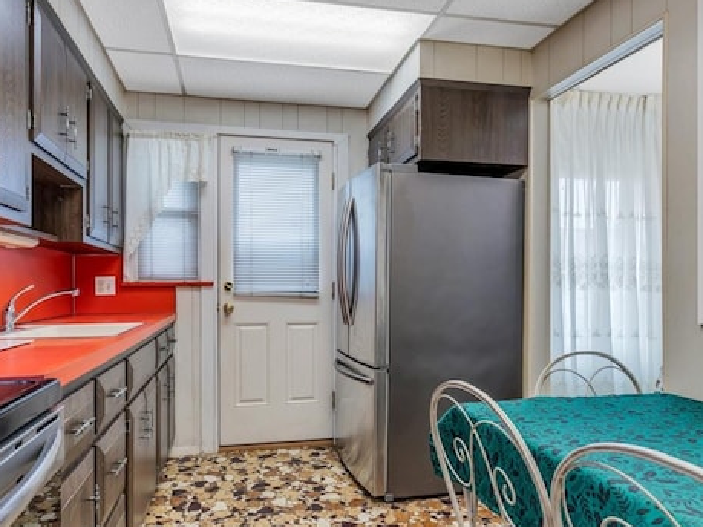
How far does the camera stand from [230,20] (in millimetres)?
2225

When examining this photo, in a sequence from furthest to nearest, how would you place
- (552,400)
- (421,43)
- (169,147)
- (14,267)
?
(169,147), (421,43), (14,267), (552,400)

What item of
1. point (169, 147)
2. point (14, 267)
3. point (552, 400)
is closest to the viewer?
point (552, 400)

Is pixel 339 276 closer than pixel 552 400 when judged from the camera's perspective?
No

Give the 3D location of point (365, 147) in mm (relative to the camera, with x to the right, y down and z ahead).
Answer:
(89, -804, 3324)

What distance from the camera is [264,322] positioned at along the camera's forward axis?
10.2 ft

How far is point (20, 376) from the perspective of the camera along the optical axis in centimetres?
94

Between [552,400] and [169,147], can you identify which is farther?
[169,147]

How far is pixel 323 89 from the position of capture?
118 inches

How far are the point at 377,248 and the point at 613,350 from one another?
1467 mm

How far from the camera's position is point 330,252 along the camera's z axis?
10.5 ft

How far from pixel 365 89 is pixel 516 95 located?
923 millimetres

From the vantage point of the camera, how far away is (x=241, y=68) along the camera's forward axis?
2674 mm

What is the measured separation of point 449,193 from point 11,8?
1.87m

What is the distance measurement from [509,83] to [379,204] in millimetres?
965

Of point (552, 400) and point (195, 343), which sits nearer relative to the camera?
point (552, 400)

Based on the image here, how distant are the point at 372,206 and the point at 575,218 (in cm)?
113

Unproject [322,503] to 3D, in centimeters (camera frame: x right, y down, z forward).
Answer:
(-15, 122, 231)

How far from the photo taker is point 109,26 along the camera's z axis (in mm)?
2219

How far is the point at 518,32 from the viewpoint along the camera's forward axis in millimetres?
2396

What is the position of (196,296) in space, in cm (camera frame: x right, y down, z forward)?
(-101, 22, 297)

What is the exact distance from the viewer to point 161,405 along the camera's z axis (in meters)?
2.36

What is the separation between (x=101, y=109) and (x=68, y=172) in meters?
0.69
